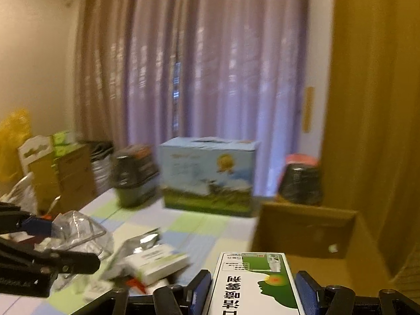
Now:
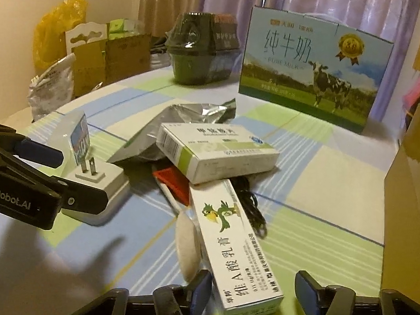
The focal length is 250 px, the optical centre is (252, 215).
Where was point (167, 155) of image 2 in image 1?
[130, 273]
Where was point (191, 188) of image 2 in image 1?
[145, 288]
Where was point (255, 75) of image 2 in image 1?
[171, 195]
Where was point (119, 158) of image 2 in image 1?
[106, 277]
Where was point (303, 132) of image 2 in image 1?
[207, 231]
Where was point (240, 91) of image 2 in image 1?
[165, 206]
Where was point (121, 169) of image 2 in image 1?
[111, 284]
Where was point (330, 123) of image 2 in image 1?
[226, 216]
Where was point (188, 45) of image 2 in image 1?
[123, 182]
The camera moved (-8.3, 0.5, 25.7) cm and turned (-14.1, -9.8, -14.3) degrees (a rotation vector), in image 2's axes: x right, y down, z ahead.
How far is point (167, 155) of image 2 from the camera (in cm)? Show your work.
In image 1: (130, 273)
Lens distortion: too large to triangulate
Depth by eye ~ 22.0 cm
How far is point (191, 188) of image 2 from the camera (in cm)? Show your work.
In image 1: (145, 288)
Lens distortion: too large to triangulate
Depth by eye ~ 21.4 cm
